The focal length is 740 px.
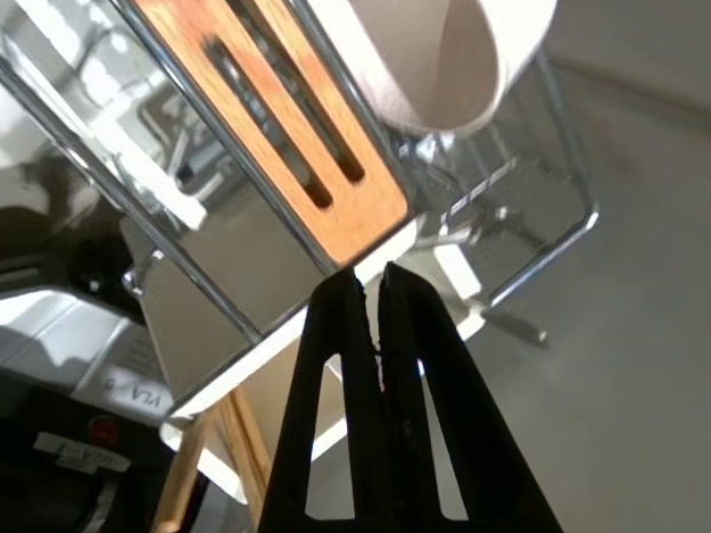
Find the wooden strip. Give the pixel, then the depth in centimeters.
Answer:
(264,93), 28.4 centimeters

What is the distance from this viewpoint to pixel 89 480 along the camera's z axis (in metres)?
0.746

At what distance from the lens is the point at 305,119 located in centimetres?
29.4

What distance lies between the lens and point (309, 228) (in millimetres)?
313

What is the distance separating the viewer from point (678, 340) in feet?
1.237

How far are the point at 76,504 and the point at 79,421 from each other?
12.2 centimetres

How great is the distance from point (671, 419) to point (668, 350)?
4.3 centimetres

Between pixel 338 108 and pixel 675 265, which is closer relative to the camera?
pixel 338 108

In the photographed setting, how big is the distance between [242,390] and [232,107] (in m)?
0.159

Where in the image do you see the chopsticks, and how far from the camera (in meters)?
[245,446], 0.363 meters

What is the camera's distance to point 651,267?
0.420 m

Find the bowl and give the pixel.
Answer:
(460,15)

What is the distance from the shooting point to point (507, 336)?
0.433 m

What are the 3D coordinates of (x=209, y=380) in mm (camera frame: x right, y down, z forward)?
(-67, 51, 330)

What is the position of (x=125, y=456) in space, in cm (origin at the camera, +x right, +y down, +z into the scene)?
(-23.3, 19.1, 72.2)

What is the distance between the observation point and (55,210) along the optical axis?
0.837 meters

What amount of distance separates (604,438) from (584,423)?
0.047 feet

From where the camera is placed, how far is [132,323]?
674 mm
